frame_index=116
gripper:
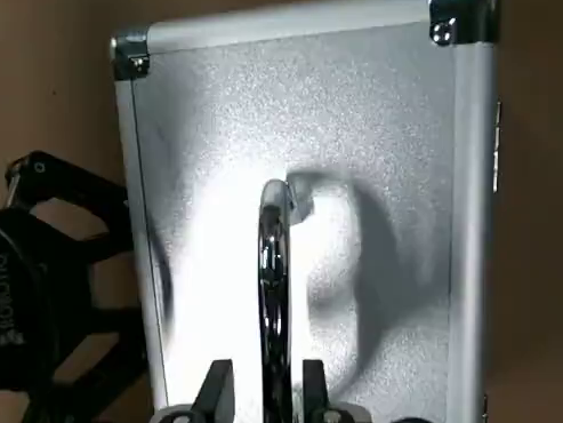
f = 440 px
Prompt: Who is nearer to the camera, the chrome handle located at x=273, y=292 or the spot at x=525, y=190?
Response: the chrome handle located at x=273, y=292

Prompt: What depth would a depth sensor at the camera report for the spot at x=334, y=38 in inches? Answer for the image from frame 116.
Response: 6.3 inches.

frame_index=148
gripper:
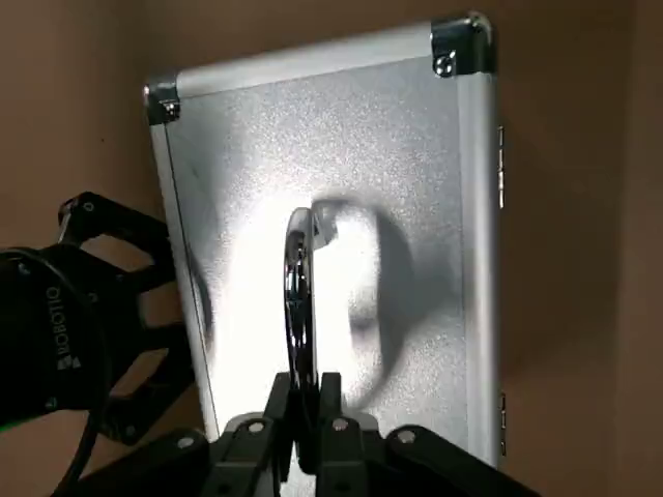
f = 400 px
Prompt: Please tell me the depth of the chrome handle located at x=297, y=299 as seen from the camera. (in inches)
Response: Looks like 5.3 inches.

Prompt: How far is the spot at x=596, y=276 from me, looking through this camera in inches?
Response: The camera is 11.4 inches from the spot at x=596, y=276.

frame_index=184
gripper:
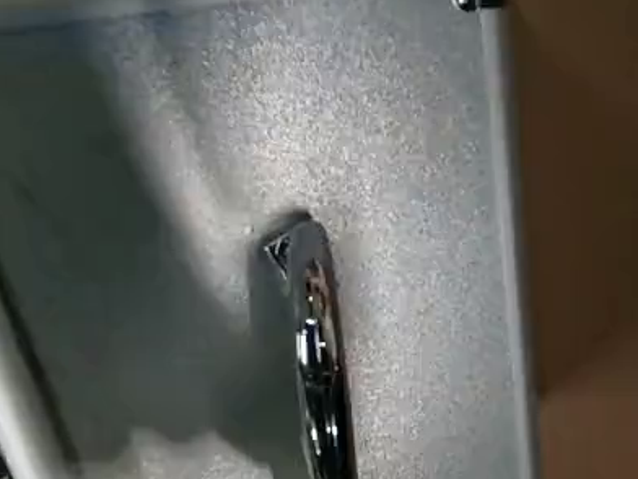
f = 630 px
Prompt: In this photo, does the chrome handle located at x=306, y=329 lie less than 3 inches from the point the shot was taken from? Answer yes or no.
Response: No

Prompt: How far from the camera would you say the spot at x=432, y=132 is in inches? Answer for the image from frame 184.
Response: Roughly 6.7 inches.

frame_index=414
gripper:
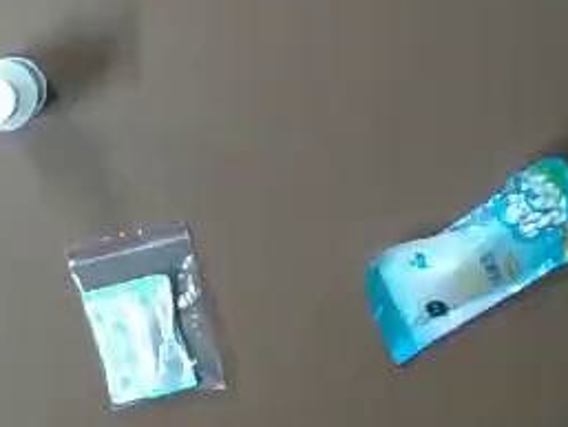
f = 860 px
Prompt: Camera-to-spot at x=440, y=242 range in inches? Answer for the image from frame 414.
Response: I'd say 25.2 inches.

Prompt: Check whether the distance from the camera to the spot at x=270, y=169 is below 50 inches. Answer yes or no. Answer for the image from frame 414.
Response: Yes

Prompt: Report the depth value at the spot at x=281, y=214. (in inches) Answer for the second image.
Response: Approximately 7.0 inches.

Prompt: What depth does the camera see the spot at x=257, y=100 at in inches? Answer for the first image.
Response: That's 6.8 inches.

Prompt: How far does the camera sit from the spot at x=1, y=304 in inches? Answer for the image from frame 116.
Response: Maybe 7.5 inches.

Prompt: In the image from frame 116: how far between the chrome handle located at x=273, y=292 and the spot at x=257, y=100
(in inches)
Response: approx 3.1 inches

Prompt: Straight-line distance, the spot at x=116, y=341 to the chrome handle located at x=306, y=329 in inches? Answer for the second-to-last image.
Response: approx 2.0 inches

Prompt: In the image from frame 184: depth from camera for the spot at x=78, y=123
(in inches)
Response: It's 5.6 inches away.

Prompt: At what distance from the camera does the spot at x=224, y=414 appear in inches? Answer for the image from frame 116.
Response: That's 5.2 inches.

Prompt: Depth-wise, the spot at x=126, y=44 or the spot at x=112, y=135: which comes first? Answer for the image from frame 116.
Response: The spot at x=126, y=44 is closer.

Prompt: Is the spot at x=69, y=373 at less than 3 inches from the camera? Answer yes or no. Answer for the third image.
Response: No

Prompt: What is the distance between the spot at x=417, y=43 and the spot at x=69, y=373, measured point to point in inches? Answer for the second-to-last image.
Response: I get 4.6 inches.

